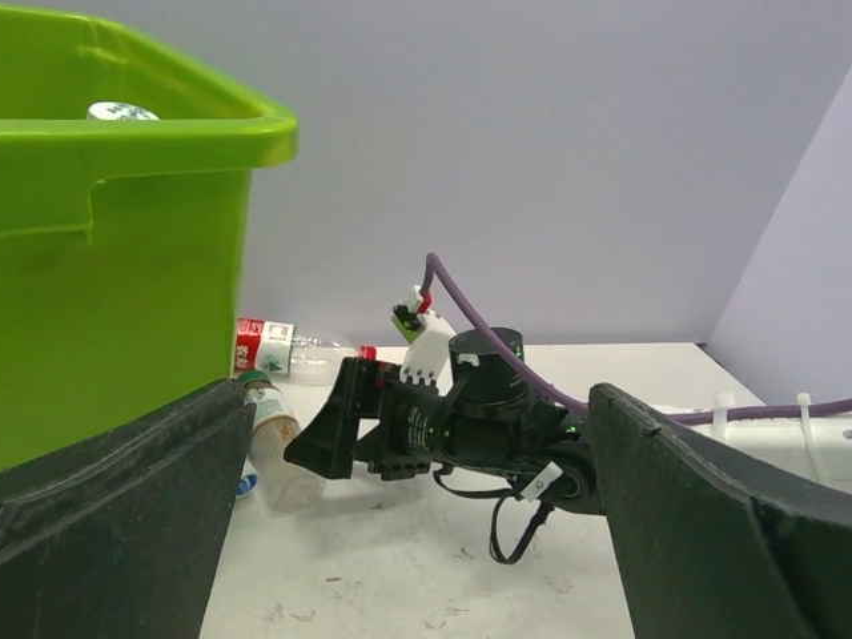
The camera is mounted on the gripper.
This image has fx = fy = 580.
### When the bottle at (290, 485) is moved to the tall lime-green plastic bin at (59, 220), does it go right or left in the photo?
Left

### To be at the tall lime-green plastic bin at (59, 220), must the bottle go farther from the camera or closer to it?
Closer

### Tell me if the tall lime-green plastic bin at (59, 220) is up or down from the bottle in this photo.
Up

